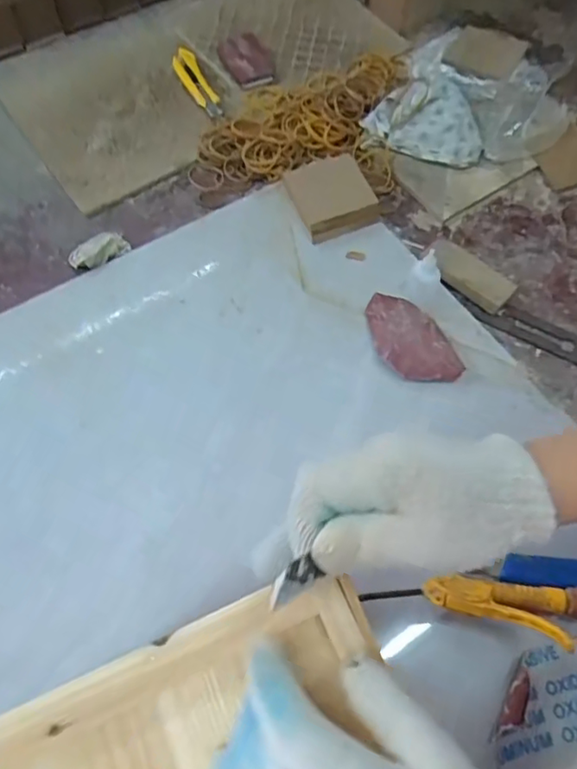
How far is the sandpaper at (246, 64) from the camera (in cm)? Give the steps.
Edges: (236, 35), (265, 84)
Physical size across the line of sight ≈ 8.9 cm
Size in pixels = √((265 - 236)² + (84 - 35)²) = 57 px
Focal length ≈ 580 px
Depth = focal length × physical size / size in pixels = 580 × 8.9 / 57 = 90.6 cm
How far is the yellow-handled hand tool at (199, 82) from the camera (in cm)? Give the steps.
Edges: (178, 47), (218, 117)
Physical size across the line of sight ≈ 12.2 cm
Size in pixels = √((218 - 178)² + (117 - 47)²) = 81 px
Depth = focal length × physical size / size in pixels = 580 × 12.2 / 81 = 87.4 cm
